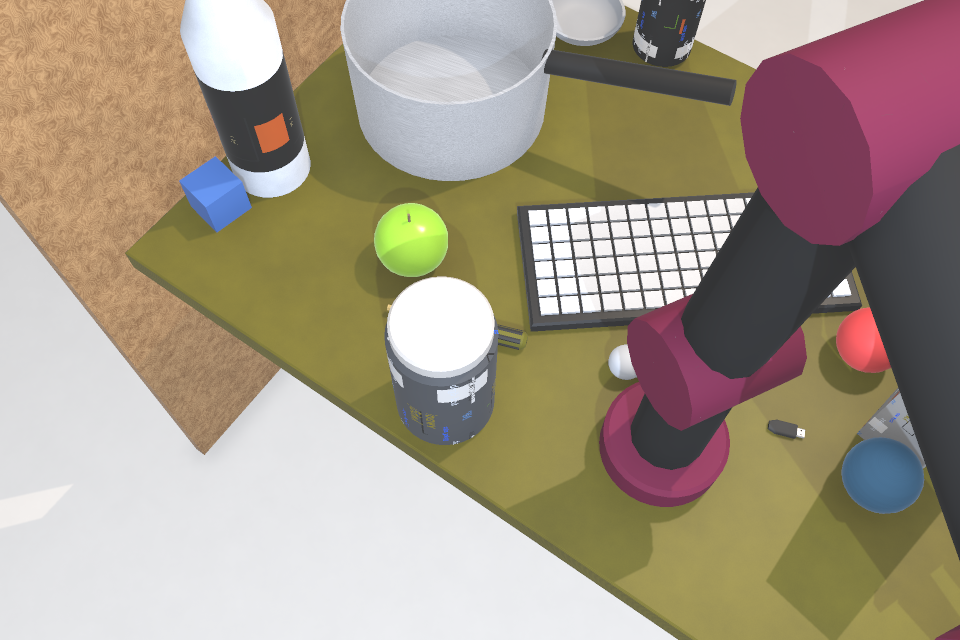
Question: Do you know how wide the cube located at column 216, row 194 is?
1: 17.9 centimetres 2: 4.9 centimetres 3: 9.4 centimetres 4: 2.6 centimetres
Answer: 2

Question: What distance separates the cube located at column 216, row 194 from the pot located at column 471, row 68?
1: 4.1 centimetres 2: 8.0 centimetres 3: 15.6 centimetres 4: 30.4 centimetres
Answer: 4

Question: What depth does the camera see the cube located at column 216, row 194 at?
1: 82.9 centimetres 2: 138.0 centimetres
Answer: 1

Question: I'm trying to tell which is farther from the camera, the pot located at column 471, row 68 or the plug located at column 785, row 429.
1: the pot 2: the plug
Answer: 1

